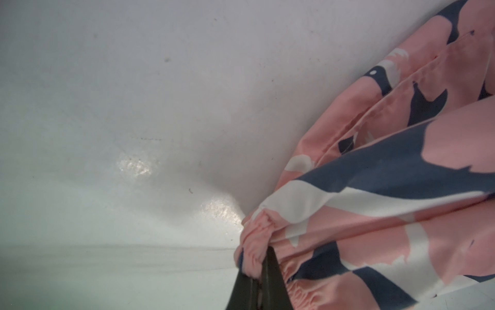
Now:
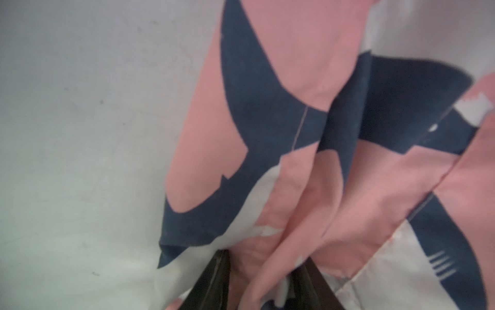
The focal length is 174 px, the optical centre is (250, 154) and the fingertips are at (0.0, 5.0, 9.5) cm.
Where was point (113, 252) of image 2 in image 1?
[215, 179]
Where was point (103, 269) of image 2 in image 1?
[199, 189]
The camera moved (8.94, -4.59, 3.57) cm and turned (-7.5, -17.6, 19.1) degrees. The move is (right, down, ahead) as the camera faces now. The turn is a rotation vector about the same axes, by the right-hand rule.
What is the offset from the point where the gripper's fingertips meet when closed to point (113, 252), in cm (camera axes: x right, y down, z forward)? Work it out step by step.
Match in image 1: (215, 179)
Lens distortion: small
With the camera's turn undone = (215, 179) rotated by (7.5, 17.6, -19.1) degrees = (274, 157)
Shift in x = 274 - 113 = 161 px
Pixels from centre = 274 - 250 = 24 px
Depth = (focal length * move right - pixels from centre * move ahead) / shift = (174 * 8.94 - 24 * 3.57) / 161 = (1555.56 - 85.68) / 161 = 1469.88 / 161 = 9.1 cm
Right of the camera ~ -7.3 cm
Down from the camera ~ 4.9 cm
From the fingertips = (right, down, depth) - fingertips = (-7.3, 4.9, 9.1) - (0.0, 5.0, 9.5) = (-7.3, -0.1, -0.4) cm
Between the fingers? no
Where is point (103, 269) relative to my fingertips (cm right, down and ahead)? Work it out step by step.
Match in image 1: (199, 189)
Lens distortion: small
With the camera's turn undone = (199, 189) rotated by (7.5, 17.6, -19.1) degrees = (263, 171)
Shift in x = 263 - 103 = 160 px
Pixels from centre = 263 - 250 = 13 px
Depth = (focal length * move right - pixels from centre * move ahead) / shift = (174 * 8.94 - 13 * 3.57) / 160 = (1555.56 - 46.41) / 160 = 1509.15 / 160 = 9.4 cm
Right of the camera ~ -8.1 cm
Down from the camera ~ 5.9 cm
From the fingertips = (right, down, depth) - fingertips = (-8.1, 5.9, 9.4) - (0.0, 5.0, 9.5) = (-8.1, 0.9, -0.1) cm
Between the fingers? no
